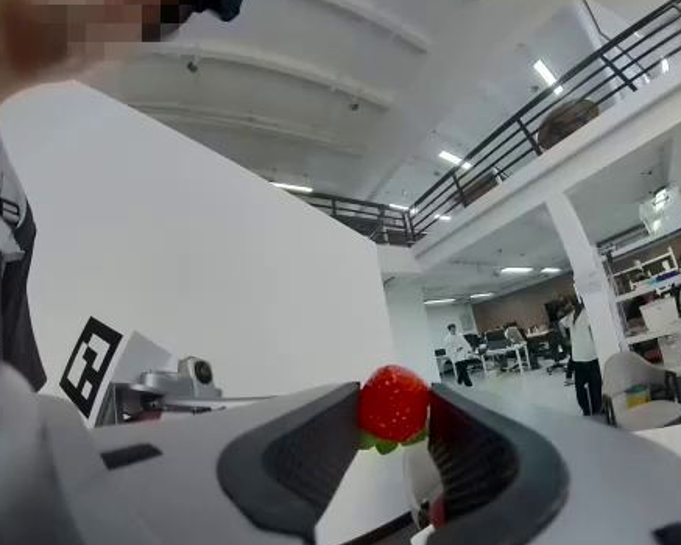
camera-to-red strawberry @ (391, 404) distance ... 0.10 metres
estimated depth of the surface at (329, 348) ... 1.18 metres
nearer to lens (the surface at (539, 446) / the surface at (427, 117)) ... the surface at (539, 446)
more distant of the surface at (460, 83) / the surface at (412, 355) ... the surface at (412, 355)
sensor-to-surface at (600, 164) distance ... 1.19 metres
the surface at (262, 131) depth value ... 4.40 metres
